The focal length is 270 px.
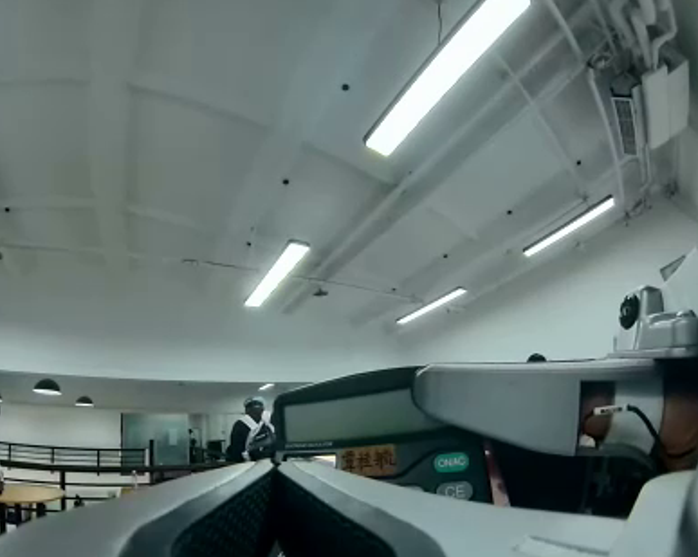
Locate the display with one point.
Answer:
(359, 410)

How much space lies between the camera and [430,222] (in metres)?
3.307

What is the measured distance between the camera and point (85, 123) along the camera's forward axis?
141.9 cm

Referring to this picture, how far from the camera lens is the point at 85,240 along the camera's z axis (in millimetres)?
2229

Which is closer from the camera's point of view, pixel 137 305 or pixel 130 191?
pixel 130 191

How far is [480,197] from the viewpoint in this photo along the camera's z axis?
9.981 ft

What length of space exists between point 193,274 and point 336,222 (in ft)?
6.610

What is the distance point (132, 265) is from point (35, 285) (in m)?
1.439

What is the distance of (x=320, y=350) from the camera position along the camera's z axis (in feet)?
14.842

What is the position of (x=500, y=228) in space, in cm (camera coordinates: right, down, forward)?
(194.0, -67.7, 349.9)

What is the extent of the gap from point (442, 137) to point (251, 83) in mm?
1613

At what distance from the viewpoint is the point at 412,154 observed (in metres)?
2.507

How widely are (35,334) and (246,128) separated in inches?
134.22

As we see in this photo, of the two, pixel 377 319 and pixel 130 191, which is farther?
pixel 377 319

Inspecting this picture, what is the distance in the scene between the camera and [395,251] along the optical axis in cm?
368.8

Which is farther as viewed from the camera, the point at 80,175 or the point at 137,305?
the point at 137,305

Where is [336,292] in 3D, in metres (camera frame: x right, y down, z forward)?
(-0.192, 0.221, 4.312)

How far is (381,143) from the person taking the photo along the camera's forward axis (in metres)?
1.535
